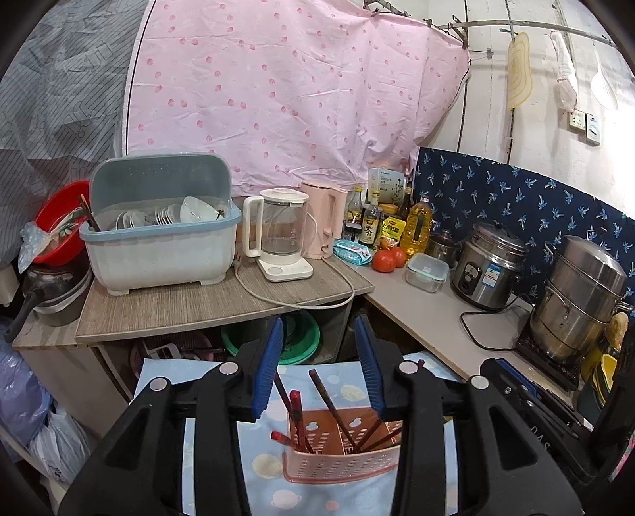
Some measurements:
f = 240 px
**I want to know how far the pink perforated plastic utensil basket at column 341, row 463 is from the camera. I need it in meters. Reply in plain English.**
The camera is separated from the pink perforated plastic utensil basket at column 341, row 463 by 0.21 m.

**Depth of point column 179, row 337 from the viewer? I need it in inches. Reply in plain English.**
Relative to the camera, point column 179, row 337 sits at a depth of 27 in.

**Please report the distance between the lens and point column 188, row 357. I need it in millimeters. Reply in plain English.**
The depth of point column 188, row 357 is 694 mm.

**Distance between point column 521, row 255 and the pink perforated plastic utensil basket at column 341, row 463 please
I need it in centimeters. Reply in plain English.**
The 3D distance between point column 521, row 255 and the pink perforated plastic utensil basket at column 341, row 463 comes to 80 cm.

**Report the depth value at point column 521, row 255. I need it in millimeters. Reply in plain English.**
From the lens, point column 521, row 255 is about 603 mm away.

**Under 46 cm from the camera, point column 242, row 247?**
No

